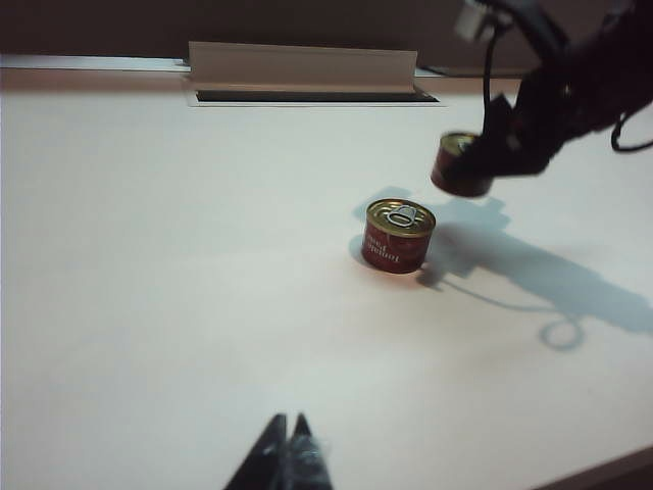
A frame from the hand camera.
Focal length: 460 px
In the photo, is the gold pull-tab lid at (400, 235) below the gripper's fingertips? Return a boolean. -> False.
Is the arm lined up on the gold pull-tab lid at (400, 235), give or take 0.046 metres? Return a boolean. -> False
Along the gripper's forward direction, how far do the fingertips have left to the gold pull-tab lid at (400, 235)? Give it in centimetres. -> About 24.1 centimetres.
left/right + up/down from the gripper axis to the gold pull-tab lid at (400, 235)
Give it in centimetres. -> 5.5 centimetres to the right and 8.0 centimetres down.
